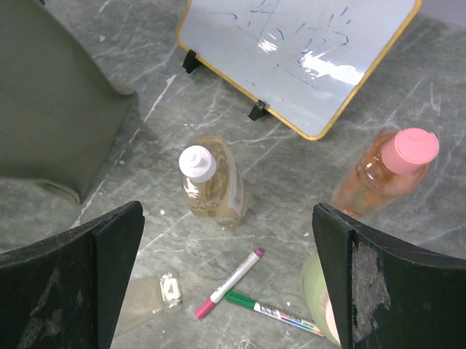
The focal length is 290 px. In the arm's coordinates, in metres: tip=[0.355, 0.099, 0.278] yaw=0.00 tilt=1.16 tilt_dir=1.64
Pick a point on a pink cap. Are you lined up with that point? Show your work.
Pink cap: pixel (413, 148)
Going straight down, the gripper lands at: (265, 234)
Offset right in the image ≈ 0.122 m
Offset up in the image ≈ 0.050 m
Image right, in the arm's axes = (cos(yaw), sin(yaw)) = (cos(0.00), sin(0.00)) = (1.000, 0.000)
Image up, in the arm's axes = (-sin(yaw), cos(yaw)) = (0.000, 1.000)
Move = offset right × image right + offset up × image up = 0.122 × (1.000, 0.000) + 0.050 × (0.000, 1.000) = (0.122, 0.050) m
Goal = tip + move = (0.355, 0.099) + (0.122, 0.050) = (0.477, 0.149) m
Distance to move = √(0.122² + 0.050²) = 0.132 m
Lined up (within 0.02 m)? 0.132 ≥ 0.02, so no
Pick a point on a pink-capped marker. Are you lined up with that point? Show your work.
Pink-capped marker: pixel (253, 258)
Going straight down, the gripper lands at: (265, 234)
Offset right in the image ≈ -0.017 m
Offset up in the image ≈ -0.033 m
Image right, in the arm's axes = (cos(yaw), sin(yaw)) = (cos(0.00), sin(0.00)) = (1.000, 0.000)
Image up, in the arm's axes = (-sin(yaw), cos(yaw)) = (0.000, 1.000)
Move = offset right × image right + offset up × image up = -0.017 × (1.000, 0.000) + (-0.033) × (0.000, 1.000) = (-0.017, -0.033) m
Goal = tip + move = (0.355, 0.099) + (-0.017, -0.033) = (0.338, 0.066) m
Distance to move = √((-0.017)² + (-0.033)²) = 0.037 m
Lined up (within 0.02 m)? 0.037 ≥ 0.02, so no
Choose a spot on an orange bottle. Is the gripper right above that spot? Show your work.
Orange bottle: pixel (390, 169)
Going straight down, the gripper lands at: (265, 234)
Offset right in the image ≈ 0.115 m
Offset up in the image ≈ 0.043 m
Image right, in the arm's axes = (cos(yaw), sin(yaw)) = (cos(0.00), sin(0.00)) = (1.000, 0.000)
Image up, in the arm's axes = (-sin(yaw), cos(yaw)) = (0.000, 1.000)
Move = offset right × image right + offset up × image up = 0.115 × (1.000, 0.000) + 0.043 × (0.000, 1.000) = (0.115, 0.043) m
Goal = tip + move = (0.355, 0.099) + (0.115, 0.043) = (0.470, 0.142) m
Distance to move = √(0.115² + 0.043²) = 0.123 m
Lined up (within 0.02 m)? 0.123 ≥ 0.02, so no
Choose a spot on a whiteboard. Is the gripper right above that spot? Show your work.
Whiteboard: pixel (301, 56)
Going straight down, the gripper lands at: (265, 234)
Offset right in the image ≈ 0.058 m
Offset up in the image ≈ 0.234 m
Image right, in the arm's axes = (cos(yaw), sin(yaw)) = (cos(0.00), sin(0.00)) = (1.000, 0.000)
Image up, in the arm's axes = (-sin(yaw), cos(yaw)) = (0.000, 1.000)
Move = offset right × image right + offset up × image up = 0.058 × (1.000, 0.000) + 0.234 × (0.000, 1.000) = (0.058, 0.234) m
Goal = tip + move = (0.355, 0.099) + (0.058, 0.234) = (0.413, 0.333) m
Distance to move = √(0.058² + 0.234²) = 0.241 m
Lined up (within 0.02 m)? 0.241 ≥ 0.02, so no
